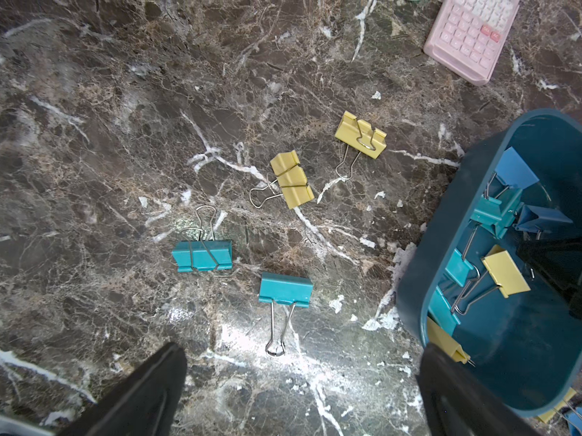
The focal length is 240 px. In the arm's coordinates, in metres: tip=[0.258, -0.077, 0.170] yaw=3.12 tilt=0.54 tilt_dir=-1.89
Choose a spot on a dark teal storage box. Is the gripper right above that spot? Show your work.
Dark teal storage box: pixel (520, 335)
Spot straight below the gripper: (275, 280)
Offset right in the picture ≈ 0.260 m
Offset up in the picture ≈ -0.061 m
Picture right, in the arm's axes = (cos(yaw), sin(yaw)) = (cos(3.12), sin(3.12)) = (-1.000, 0.022)
Picture up, in the arm's axes = (-sin(yaw), cos(yaw)) = (-0.022, -1.000)
Move = offset right × picture right + offset up × picture up = 0.260 × (-1.000, 0.022) + (-0.061) × (-0.022, -1.000) = (-0.259, 0.067) m
New position = tip + move = (0.258, -0.077) + (-0.259, 0.067) = (-0.001, -0.010) m
Distance to move = √((-0.259)² + 0.067²) = 0.268 m
Lined up (within 0.02 m)? 0.268 ≥ 0.02, so no
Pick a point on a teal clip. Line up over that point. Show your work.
Teal clip: pixel (284, 289)
Spot straight below the gripper: (275, 280)
Offset right in the picture ≈ 0.009 m
Offset up in the picture ≈ -0.009 m
Picture right, in the arm's axes = (cos(yaw), sin(yaw)) = (cos(3.12), sin(3.12)) = (-1.000, 0.022)
Picture up, in the arm's axes = (-sin(yaw), cos(yaw)) = (-0.022, -1.000)
Move = offset right × picture right + offset up × picture up = 0.009 × (-1.000, 0.022) + (-0.009) × (-0.022, -1.000) = (-0.009, 0.009) m
New position = tip + move = (0.258, -0.077) + (-0.009, 0.009) = (0.249, -0.068) m
Distance to move = √((-0.009)² + 0.009²) = 0.013 m
Lined up before moving (within 0.02 m)? 0.013 < 0.02, so yes
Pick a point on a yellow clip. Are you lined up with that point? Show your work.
Yellow clip: pixel (498, 262)
Spot straight below the gripper: (275, 280)
Offset right in the picture ≈ 0.238 m
Offset up in the picture ≈ 0.012 m
Picture right, in the arm's axes = (cos(yaw), sin(yaw)) = (cos(3.12), sin(3.12)) = (-1.000, 0.022)
Picture up, in the arm's axes = (-sin(yaw), cos(yaw)) = (-0.022, -1.000)
Move = offset right × picture right + offset up × picture up = 0.238 × (-1.000, 0.022) + 0.012 × (-0.022, -1.000) = (-0.238, -0.007) m
New position = tip + move = (0.258, -0.077) + (-0.238, -0.007) = (0.020, -0.084) m
Distance to move = √((-0.238)² + (-0.007)²) = 0.238 m
Lined up (within 0.02 m)? 0.238 ≥ 0.02, so no
